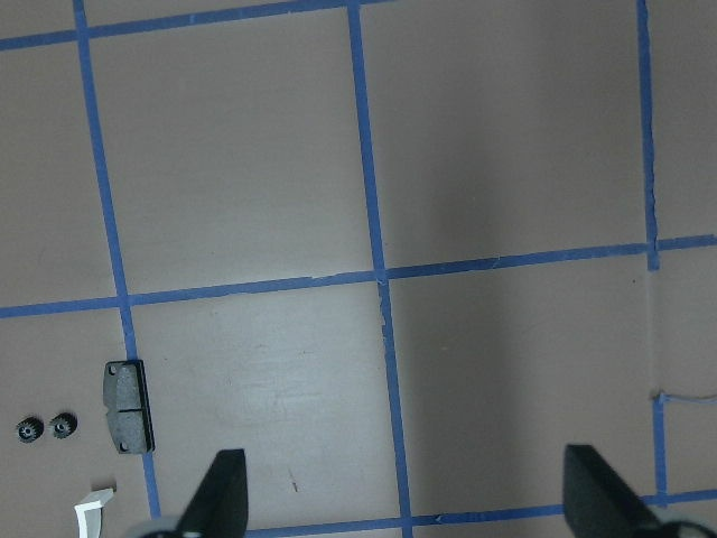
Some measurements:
Q1. How far does the TCP still need to travel forward to reach the level of the block in cm? No need to be exact. Leave out the unit.
A1. 31

Q2. i need the depth for the gears
(in cm) No need to be exact. Leave out the unit.
A2. 49

Q3. Looking down from my wrist, is the gears off to my left?
A3. yes

